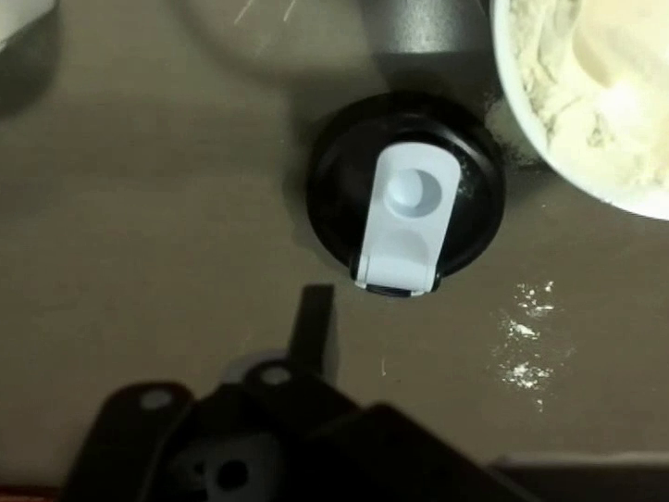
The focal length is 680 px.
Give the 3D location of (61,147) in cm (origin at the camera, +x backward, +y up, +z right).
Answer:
(-34.1, 5.0, -13.1)

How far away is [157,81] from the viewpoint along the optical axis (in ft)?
1.041

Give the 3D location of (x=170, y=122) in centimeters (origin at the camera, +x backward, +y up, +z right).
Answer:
(-32.8, 6.1, -7.6)

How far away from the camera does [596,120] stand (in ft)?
0.805

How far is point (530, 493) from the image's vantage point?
0.078 meters

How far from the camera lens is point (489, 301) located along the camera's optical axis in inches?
14.73

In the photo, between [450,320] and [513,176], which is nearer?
[513,176]

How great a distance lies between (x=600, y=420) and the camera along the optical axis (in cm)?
42.2

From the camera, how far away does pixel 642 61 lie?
0.758ft

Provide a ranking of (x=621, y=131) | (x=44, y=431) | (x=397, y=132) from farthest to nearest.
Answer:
(x=44, y=431)
(x=397, y=132)
(x=621, y=131)

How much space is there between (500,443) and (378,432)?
0.376 meters

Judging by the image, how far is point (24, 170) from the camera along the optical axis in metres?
0.351

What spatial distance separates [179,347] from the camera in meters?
0.412

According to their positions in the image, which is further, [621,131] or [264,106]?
[264,106]

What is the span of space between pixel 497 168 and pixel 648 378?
185 mm

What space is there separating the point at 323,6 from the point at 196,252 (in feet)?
0.489

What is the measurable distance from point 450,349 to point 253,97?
185 millimetres

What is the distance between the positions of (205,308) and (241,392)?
28.3 centimetres

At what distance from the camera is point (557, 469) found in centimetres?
43.8

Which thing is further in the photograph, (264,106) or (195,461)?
(264,106)

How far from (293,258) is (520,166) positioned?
129 mm

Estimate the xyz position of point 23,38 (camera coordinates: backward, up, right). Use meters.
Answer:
(-0.311, 0.093, -0.135)

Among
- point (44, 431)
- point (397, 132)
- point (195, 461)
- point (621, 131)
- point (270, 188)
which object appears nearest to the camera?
point (195, 461)
